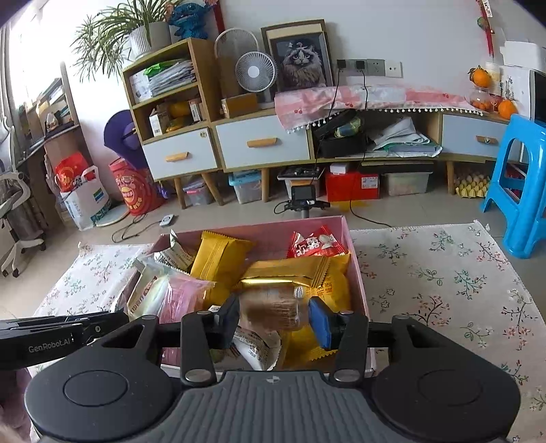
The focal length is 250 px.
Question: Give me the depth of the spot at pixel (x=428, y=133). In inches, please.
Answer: ~34 inches.

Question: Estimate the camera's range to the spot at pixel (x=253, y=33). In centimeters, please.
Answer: ~86 centimeters.

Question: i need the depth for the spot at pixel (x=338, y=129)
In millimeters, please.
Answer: ~844 millimeters.

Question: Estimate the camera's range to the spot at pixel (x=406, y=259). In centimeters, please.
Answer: ~28 centimeters.

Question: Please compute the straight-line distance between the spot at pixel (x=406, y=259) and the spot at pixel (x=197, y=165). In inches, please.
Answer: ~39 inches.

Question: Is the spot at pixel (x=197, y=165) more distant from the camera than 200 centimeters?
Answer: No.

